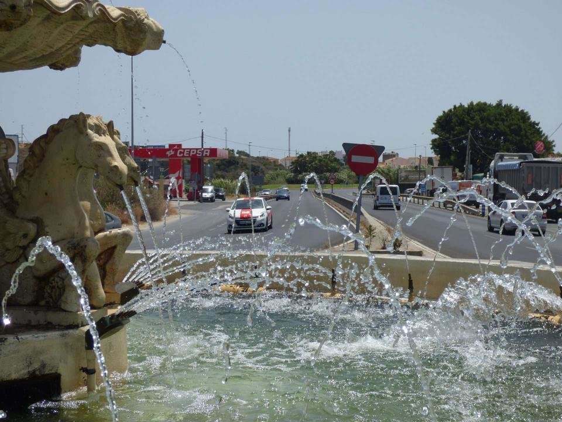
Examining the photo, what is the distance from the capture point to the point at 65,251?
527 centimetres

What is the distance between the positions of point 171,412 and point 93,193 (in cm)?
192

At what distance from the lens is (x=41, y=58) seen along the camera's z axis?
5469 millimetres

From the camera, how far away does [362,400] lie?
5.71 metres

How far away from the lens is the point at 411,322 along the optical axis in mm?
8602

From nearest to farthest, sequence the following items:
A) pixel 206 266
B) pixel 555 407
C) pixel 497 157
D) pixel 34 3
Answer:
pixel 34 3 < pixel 555 407 < pixel 206 266 < pixel 497 157

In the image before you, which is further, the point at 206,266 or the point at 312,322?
the point at 206,266

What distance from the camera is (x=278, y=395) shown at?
5777 mm

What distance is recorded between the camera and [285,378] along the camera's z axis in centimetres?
629

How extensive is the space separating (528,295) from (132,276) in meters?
5.33

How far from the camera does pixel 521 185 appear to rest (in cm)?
3712

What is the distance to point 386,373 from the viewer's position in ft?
21.6

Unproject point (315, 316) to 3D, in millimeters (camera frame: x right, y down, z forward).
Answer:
(448, 1352, 9148)

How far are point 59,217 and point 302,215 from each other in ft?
120

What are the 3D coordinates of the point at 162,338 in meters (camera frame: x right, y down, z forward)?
(-1.32, 1.41, 7.89)

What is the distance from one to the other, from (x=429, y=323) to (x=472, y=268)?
1.26m

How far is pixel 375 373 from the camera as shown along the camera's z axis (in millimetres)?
6594

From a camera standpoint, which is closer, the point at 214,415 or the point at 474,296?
the point at 214,415

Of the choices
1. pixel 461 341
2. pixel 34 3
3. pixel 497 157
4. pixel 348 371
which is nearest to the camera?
pixel 34 3

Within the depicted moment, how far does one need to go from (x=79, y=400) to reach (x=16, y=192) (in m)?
1.65

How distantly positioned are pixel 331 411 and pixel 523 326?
3.97 meters

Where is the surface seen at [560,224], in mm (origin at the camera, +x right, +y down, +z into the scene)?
(3829, 188, 9742)

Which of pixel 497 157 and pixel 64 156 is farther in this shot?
pixel 497 157
